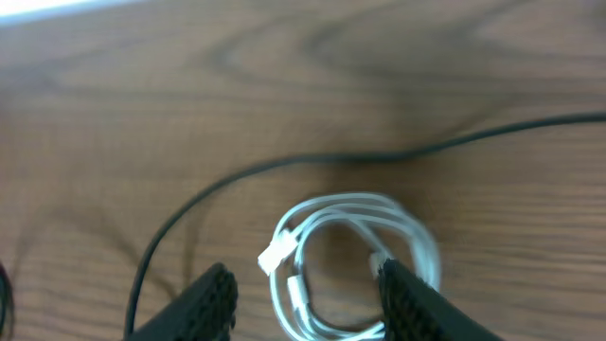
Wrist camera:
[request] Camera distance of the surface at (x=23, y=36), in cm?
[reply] 33.8 centimetres
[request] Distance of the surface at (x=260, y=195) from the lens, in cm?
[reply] 21.5 centimetres
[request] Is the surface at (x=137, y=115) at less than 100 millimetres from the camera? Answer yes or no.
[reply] No
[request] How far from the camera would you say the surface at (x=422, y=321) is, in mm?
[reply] 62 millimetres
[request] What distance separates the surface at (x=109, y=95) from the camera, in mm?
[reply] 279 millimetres
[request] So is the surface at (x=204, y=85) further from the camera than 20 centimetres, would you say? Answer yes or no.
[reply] Yes
